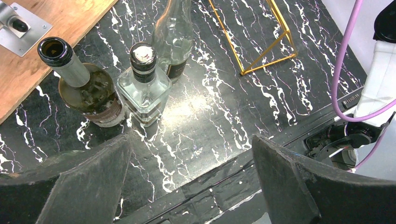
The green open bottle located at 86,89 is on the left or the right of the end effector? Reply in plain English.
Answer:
The lateral correction needed for the green open bottle located at 86,89 is to the left.
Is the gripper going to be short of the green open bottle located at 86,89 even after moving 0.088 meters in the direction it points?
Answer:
yes
